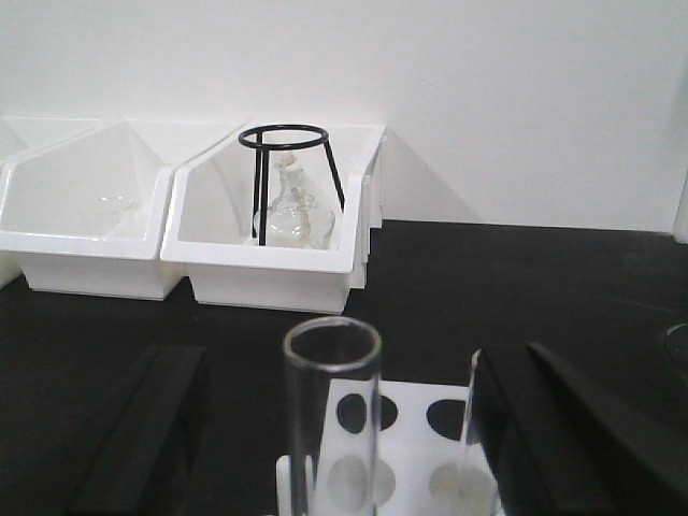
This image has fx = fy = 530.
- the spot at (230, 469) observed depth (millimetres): 301
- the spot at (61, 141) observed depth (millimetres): 539
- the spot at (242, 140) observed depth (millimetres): 468
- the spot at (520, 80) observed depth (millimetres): 544
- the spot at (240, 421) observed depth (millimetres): 333
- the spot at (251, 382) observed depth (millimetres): 367
